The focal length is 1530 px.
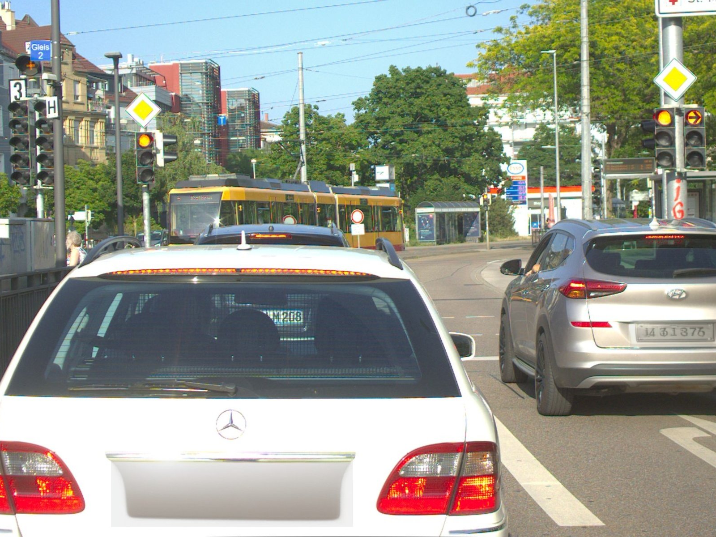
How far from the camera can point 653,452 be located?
10.9 m

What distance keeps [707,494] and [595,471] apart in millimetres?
1027

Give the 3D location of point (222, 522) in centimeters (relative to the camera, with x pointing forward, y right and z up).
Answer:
(459, -41, -75)

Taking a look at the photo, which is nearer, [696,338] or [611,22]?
[696,338]

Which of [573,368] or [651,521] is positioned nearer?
[651,521]

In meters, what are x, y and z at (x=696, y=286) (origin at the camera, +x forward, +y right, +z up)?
(11.95, 2.63, -0.14)

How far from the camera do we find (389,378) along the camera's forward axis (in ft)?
14.9

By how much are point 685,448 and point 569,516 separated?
2.88m

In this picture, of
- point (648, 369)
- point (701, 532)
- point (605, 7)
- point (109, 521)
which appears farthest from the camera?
point (605, 7)

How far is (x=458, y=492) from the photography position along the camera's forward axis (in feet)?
14.8

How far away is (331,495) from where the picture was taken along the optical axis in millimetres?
4604

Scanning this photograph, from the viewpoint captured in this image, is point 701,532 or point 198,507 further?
point 701,532

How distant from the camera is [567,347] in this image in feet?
39.5

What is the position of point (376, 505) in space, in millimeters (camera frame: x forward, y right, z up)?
(4436, 54, -679)

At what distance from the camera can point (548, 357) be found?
13.0m

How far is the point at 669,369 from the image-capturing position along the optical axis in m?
11.9

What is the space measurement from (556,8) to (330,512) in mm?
70663

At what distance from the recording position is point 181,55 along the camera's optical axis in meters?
24.1

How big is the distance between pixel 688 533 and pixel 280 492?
402cm

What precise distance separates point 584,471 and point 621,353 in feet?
6.97

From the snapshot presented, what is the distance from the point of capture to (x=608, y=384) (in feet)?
39.1

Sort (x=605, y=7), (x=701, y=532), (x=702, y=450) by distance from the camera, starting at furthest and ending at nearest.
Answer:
1. (x=605, y=7)
2. (x=702, y=450)
3. (x=701, y=532)

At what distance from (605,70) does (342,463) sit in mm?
66840
